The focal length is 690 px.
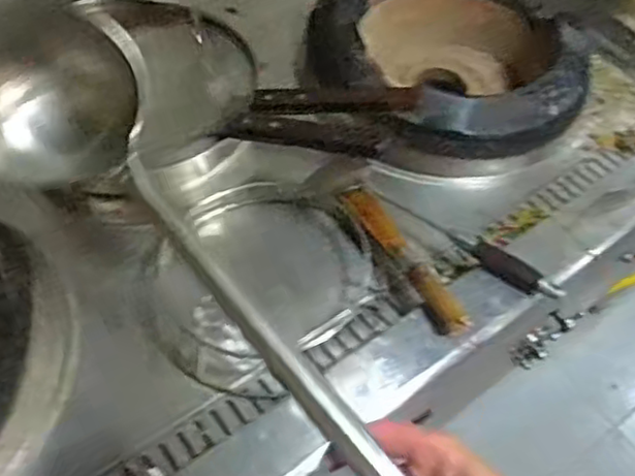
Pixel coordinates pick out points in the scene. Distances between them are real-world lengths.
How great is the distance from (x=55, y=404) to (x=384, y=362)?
1.102ft

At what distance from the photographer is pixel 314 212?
2.704ft

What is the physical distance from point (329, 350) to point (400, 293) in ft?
0.333

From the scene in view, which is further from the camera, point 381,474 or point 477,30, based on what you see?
point 477,30

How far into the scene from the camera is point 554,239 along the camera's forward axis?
739mm

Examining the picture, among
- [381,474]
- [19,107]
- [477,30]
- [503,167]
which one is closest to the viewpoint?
[381,474]

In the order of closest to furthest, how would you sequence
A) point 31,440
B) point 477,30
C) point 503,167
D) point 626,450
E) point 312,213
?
point 31,440 → point 312,213 → point 503,167 → point 477,30 → point 626,450

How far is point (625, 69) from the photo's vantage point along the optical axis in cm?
97.2

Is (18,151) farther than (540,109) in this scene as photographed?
No

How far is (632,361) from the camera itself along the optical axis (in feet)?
4.458

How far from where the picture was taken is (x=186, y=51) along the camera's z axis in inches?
34.42

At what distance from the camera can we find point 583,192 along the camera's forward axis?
841 millimetres

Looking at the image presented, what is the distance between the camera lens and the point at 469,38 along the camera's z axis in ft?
3.448

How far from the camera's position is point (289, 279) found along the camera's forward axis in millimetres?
831

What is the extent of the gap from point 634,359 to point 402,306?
82.9cm

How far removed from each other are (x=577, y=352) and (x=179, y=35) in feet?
3.148

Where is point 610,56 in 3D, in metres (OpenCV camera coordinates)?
(0.445, -0.276, 0.986)

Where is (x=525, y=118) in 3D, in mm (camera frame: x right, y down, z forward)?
(280, -162, 892)

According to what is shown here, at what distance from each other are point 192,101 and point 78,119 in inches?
17.19

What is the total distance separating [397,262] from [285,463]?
25.4cm

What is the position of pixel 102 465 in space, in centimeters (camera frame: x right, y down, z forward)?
(-20.5, 21.9, 70.8)

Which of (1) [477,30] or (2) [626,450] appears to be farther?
(2) [626,450]

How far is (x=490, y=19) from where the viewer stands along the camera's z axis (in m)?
1.012
